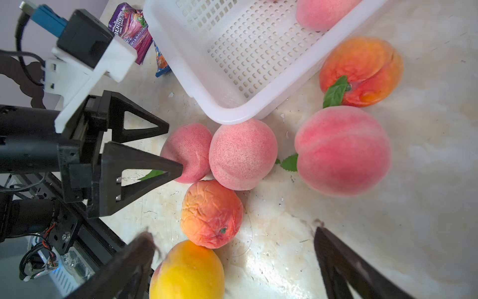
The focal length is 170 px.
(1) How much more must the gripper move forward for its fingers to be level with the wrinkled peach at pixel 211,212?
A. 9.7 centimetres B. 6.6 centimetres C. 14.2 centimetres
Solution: B. 6.6 centimetres
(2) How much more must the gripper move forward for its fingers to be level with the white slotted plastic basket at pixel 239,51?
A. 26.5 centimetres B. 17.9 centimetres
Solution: A. 26.5 centimetres
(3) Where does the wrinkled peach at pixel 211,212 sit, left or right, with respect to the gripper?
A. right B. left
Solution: B. left
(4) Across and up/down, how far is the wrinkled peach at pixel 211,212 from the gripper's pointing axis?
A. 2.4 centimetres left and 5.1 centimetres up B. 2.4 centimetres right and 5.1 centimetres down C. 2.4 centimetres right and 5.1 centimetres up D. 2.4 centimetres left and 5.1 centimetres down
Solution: D. 2.4 centimetres left and 5.1 centimetres down
